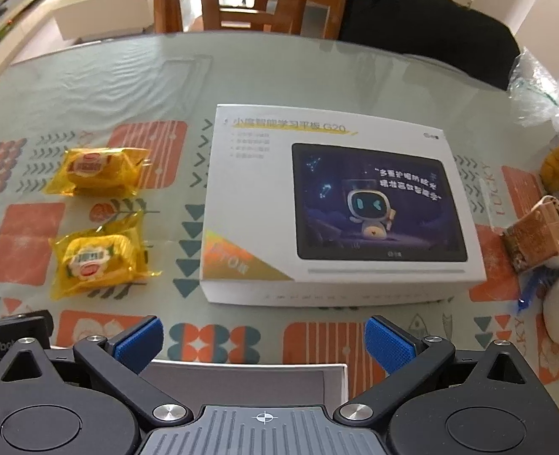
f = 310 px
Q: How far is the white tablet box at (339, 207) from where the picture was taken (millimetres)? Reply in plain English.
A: It's roughly 252 millimeters from the lens.
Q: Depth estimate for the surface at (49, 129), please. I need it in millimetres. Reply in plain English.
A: 346 millimeters or so.
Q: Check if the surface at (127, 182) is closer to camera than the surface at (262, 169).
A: no
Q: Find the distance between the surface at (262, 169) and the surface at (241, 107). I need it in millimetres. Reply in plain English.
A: I get 77 millimeters.
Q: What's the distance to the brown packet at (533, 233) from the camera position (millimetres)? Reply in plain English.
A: Looks like 291 millimeters.
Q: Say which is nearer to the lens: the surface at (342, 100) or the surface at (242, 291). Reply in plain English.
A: The closer one is the surface at (242, 291).
